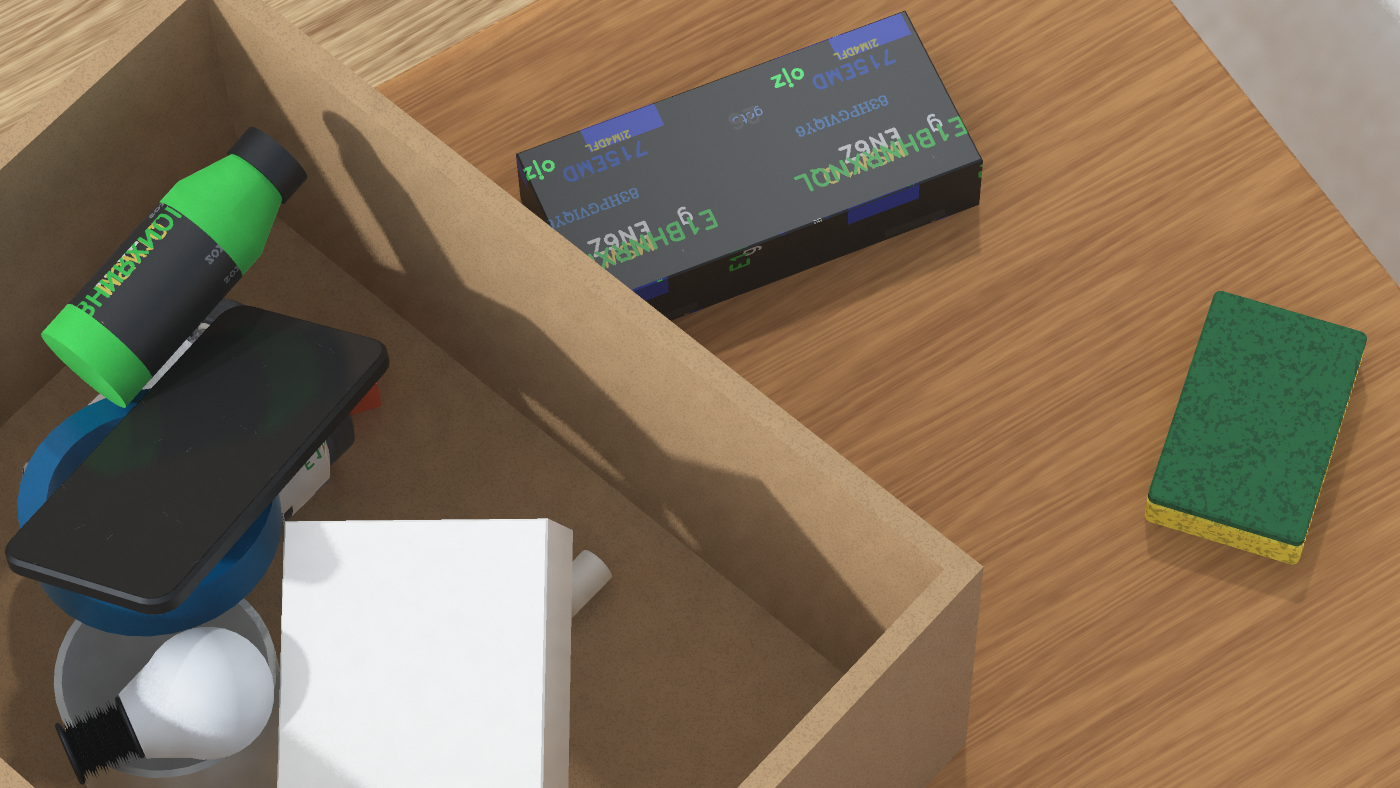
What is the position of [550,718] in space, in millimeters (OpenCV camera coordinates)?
(-55, 120, 1632)

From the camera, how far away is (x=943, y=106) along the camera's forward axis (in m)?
1.852

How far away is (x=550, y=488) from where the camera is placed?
5.954ft

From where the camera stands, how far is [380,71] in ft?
9.021

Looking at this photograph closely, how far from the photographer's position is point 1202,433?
5.897 ft

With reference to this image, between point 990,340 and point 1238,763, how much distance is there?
212 millimetres

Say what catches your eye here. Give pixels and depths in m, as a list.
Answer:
- box (761,170): 1.839 m
- bottle (174,268): 1.683 m

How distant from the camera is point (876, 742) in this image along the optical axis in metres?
1.650

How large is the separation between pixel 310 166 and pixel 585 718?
0.250 metres

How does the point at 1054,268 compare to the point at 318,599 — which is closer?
the point at 318,599

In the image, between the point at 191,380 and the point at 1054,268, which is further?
the point at 1054,268

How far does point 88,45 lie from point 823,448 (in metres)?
1.228

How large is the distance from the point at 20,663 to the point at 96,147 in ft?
0.697

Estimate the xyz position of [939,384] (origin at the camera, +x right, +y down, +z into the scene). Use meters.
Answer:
(0.099, -0.004, 1.837)

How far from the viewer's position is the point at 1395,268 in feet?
6.848

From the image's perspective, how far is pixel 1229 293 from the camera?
182.7 cm

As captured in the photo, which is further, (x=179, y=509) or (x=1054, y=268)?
(x=1054, y=268)

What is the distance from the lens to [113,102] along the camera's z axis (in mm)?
1732
